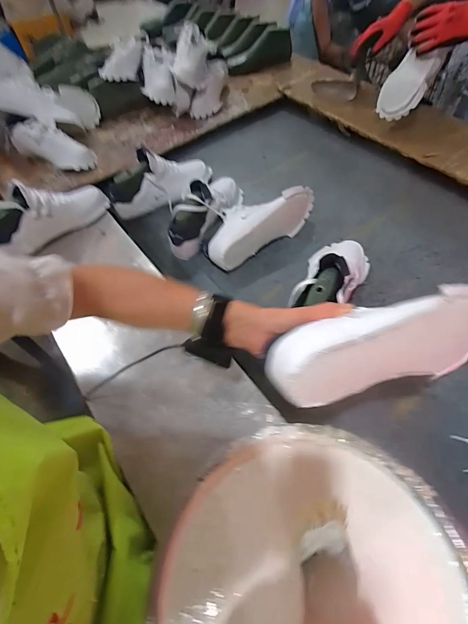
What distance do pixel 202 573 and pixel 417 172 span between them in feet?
3.254

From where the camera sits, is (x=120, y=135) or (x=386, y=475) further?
(x=120, y=135)

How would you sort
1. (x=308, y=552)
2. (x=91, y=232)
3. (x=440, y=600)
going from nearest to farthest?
(x=308, y=552) → (x=440, y=600) → (x=91, y=232)

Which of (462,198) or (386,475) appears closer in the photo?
(386,475)

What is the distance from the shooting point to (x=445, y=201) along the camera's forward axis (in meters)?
0.806

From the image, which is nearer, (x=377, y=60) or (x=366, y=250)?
(x=366, y=250)

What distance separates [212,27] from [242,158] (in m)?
0.687

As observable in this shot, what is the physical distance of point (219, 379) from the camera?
0.550 m

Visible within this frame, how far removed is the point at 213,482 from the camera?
15.30 inches

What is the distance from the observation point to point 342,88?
102.6cm

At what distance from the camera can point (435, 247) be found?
736 mm

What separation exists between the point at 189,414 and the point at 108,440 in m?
0.127

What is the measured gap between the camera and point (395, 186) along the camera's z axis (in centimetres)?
86.1

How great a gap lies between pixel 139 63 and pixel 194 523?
1289 mm

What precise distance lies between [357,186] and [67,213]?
0.750 meters

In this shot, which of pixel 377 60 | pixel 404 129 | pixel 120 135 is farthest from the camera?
pixel 377 60

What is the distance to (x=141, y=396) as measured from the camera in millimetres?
551

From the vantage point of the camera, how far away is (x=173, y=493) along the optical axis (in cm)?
45.4

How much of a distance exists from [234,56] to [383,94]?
62.7 centimetres

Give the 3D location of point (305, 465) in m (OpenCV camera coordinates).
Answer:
(0.086, 0.186, 0.387)

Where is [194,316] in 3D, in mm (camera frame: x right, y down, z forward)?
(-51, 6, 417)

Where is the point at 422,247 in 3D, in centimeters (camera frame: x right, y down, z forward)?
(42.6, -14.6, 73.9)

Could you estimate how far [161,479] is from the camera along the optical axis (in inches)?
18.38
